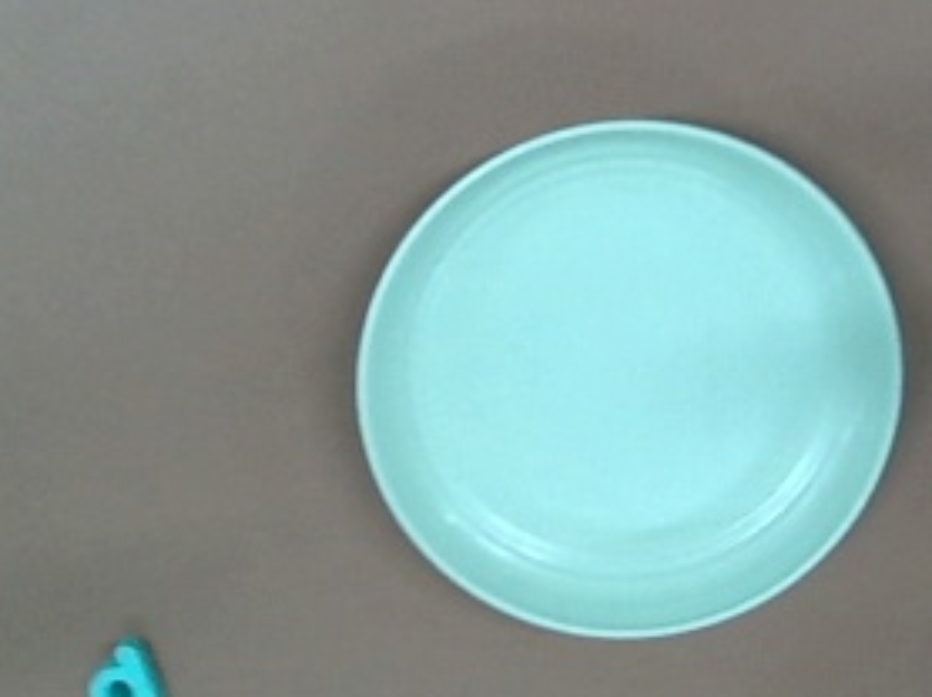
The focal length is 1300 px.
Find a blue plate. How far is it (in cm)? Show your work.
Location: (628, 360)
Edges: (360, 378), (900, 378)
Size in the image = 900 - 360 = 540 px
True size ≈ 19.9 cm
Distance = focal length · true size / size in the image = 1300 · 19.9 / 540 = 47.9 cm
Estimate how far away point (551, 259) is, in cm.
47.9
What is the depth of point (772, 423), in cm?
50.0
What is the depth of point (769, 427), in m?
0.50
